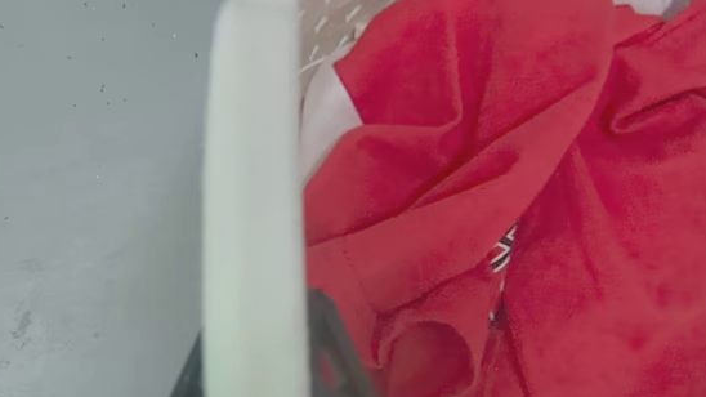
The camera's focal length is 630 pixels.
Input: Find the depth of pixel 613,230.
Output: ~0.225 meters
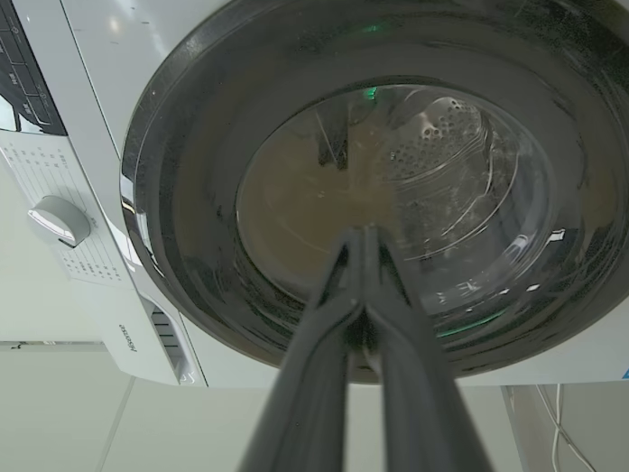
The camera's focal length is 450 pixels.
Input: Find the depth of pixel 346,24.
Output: ~0.283 meters
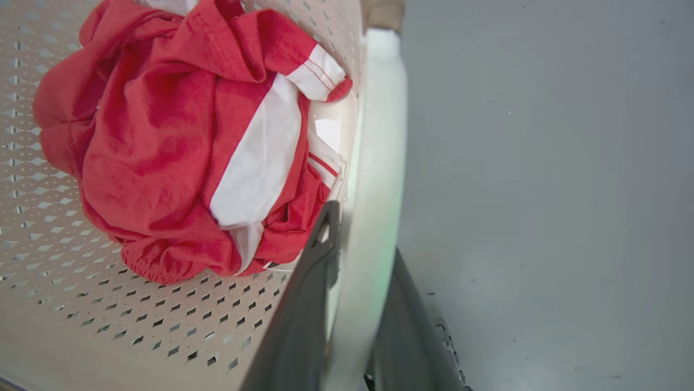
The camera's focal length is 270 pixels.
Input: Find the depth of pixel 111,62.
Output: ~0.185 meters
